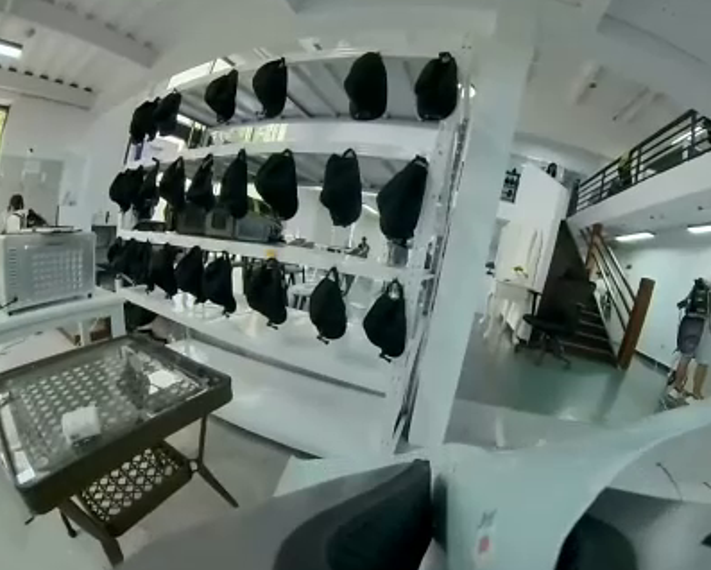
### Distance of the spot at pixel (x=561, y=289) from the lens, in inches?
Somewhere near 94.9 inches.

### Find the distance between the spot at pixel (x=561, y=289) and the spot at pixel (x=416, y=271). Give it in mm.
That's roughly 2511 millimetres.

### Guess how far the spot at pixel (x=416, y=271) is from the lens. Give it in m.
The depth is 0.910 metres.

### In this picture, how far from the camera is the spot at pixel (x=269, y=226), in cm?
Maybe 155.5 centimetres.

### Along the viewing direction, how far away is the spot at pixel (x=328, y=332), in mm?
Looks like 1005 millimetres.

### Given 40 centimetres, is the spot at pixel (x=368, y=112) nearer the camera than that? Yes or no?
No

